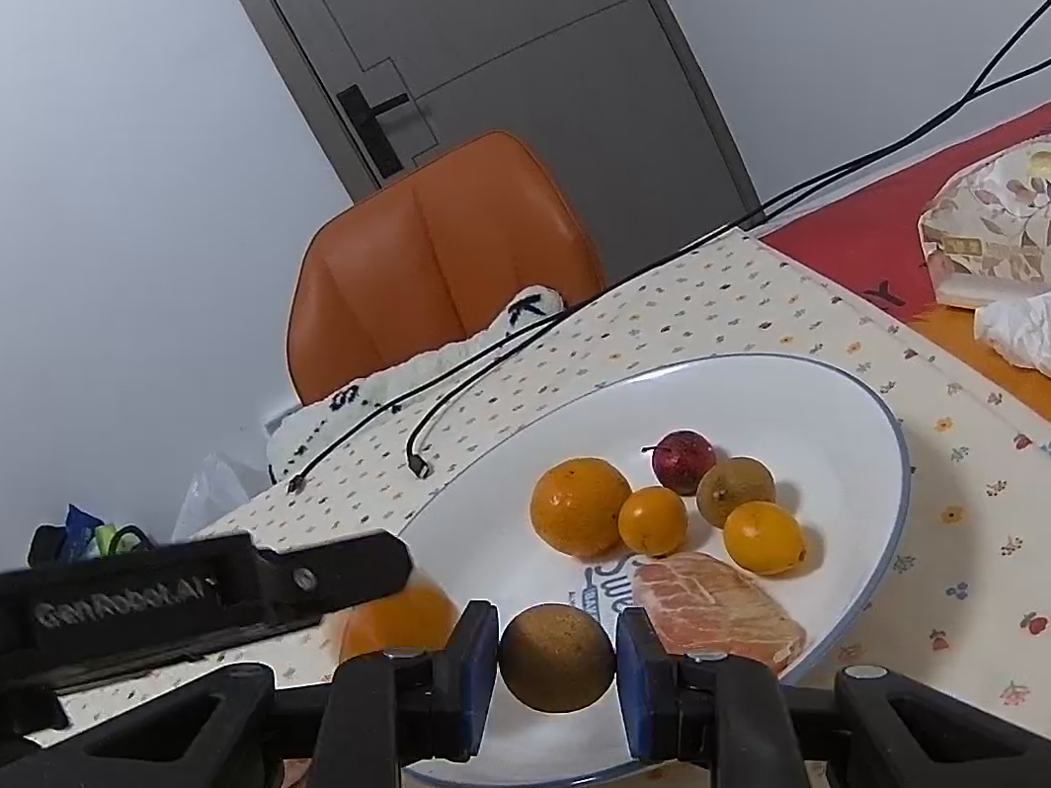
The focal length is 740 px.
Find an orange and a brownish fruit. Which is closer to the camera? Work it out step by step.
Orange: pixel (576, 503), depth ≈ 27.6 cm
Brownish fruit: pixel (553, 655), depth ≈ 12.5 cm
Depths: 12.5 < 27.6
Answer: brownish fruit
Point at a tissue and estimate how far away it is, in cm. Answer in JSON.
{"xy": [1042, 334], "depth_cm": 24.4}
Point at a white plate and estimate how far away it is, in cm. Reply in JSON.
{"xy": [834, 449], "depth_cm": 23.9}
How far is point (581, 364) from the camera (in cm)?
47.7
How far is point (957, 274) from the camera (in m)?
0.31
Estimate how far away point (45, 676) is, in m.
0.10
